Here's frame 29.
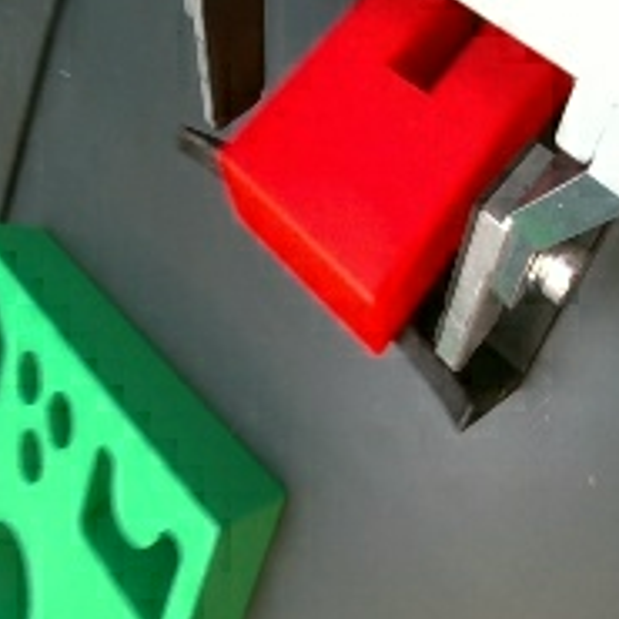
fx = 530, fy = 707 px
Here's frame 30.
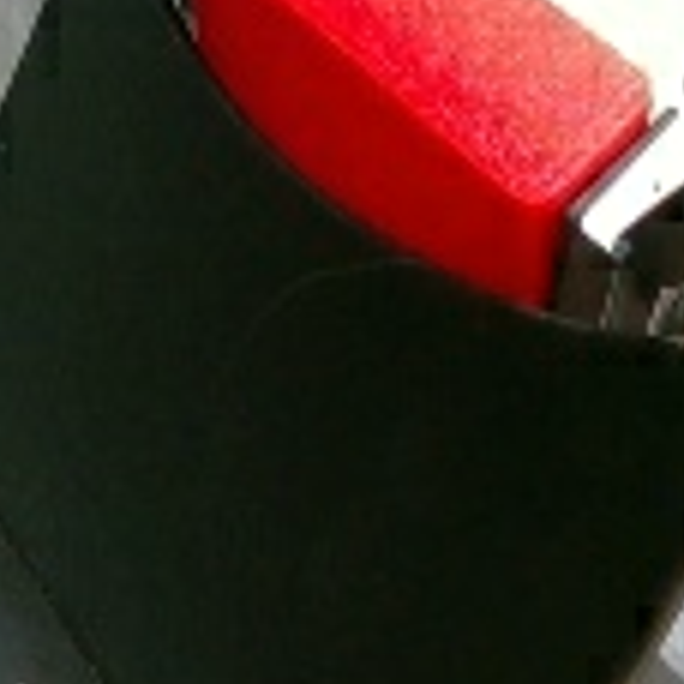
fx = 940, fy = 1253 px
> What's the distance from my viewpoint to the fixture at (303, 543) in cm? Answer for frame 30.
11.2 centimetres.
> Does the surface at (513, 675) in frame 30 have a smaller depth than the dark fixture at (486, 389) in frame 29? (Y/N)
Y.
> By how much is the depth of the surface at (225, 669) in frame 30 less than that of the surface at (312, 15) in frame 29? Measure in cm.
12.7 centimetres.
